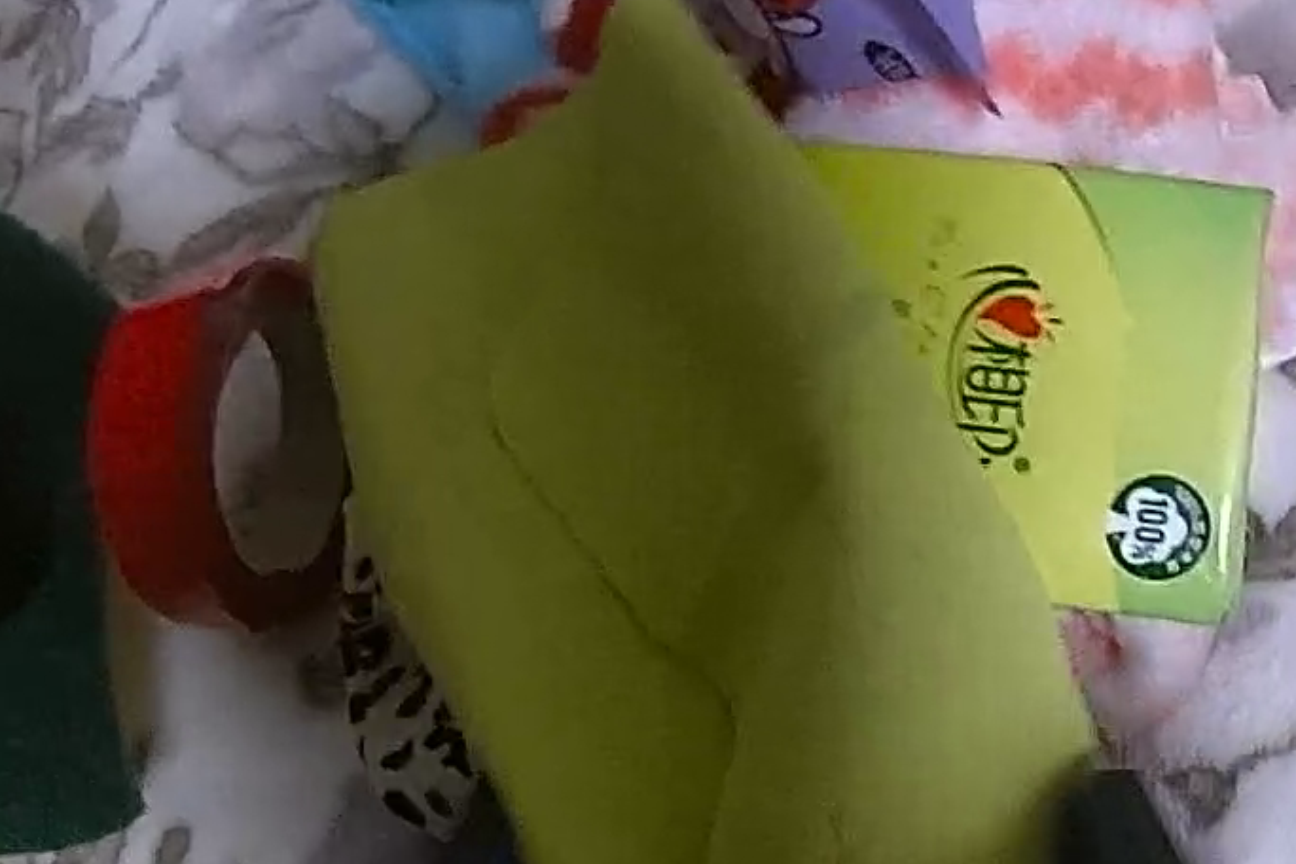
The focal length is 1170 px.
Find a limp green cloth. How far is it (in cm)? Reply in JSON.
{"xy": [734, 622], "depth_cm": 11.1}
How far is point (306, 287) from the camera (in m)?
0.160
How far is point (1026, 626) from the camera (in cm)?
10.6
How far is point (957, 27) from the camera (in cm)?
13.7
